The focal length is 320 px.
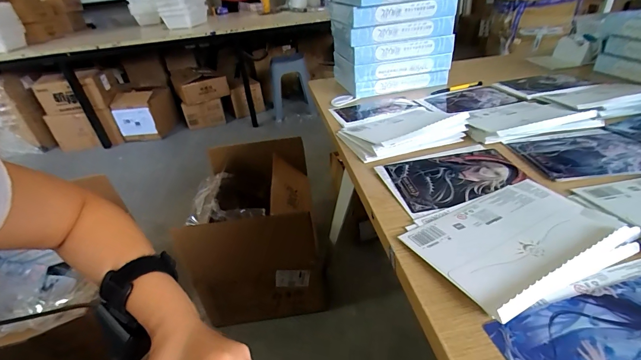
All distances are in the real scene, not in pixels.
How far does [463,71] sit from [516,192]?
77.6 cm

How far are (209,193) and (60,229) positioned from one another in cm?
73.0

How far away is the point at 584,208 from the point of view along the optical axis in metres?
0.353

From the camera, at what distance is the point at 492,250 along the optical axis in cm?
31.0

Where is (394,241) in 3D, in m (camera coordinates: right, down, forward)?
(0.081, 0.067, 0.348)

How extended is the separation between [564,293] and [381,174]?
0.797 ft

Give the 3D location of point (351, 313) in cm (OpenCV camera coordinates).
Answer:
(10.7, 46.1, 109.9)

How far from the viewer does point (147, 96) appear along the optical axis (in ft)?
8.328

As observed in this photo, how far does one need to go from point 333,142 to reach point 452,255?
4.326 feet

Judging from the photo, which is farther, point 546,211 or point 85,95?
point 85,95

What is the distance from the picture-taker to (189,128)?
8.570 ft

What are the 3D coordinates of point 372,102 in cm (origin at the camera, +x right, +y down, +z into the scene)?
(12.4, -18.3, 74.7)

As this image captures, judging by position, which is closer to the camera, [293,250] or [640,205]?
[640,205]

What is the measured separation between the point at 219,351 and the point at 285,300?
86.1cm

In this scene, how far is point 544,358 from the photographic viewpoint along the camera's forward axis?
9.04 inches

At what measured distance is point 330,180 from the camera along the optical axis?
1.605 m

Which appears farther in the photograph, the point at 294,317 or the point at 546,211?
the point at 294,317

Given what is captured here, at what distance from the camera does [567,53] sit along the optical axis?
94.5 centimetres

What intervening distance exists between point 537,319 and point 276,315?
3.089 ft

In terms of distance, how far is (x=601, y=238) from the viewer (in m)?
0.293

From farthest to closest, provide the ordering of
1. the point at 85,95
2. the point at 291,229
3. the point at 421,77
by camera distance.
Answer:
1. the point at 85,95
2. the point at 291,229
3. the point at 421,77

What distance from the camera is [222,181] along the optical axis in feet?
3.625

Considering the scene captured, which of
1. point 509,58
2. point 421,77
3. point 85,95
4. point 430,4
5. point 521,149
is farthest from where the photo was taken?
point 85,95
